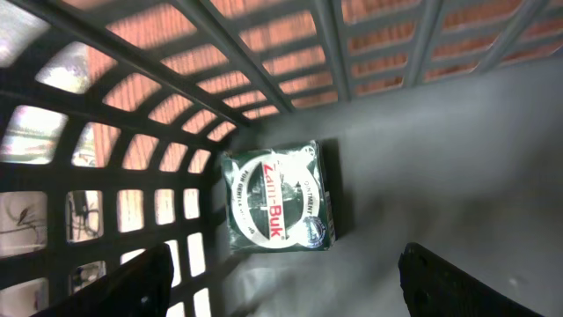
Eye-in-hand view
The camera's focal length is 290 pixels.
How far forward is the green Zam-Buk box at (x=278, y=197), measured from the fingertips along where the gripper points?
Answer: approx. 0.072 metres
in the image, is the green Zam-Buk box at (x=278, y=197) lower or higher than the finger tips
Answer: higher
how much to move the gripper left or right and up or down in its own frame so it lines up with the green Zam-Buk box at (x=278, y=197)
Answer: left by 0.002 metres and down by 0.023 metres
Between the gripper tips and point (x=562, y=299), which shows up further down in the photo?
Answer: point (x=562, y=299)
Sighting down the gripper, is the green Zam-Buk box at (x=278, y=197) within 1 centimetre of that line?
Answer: no
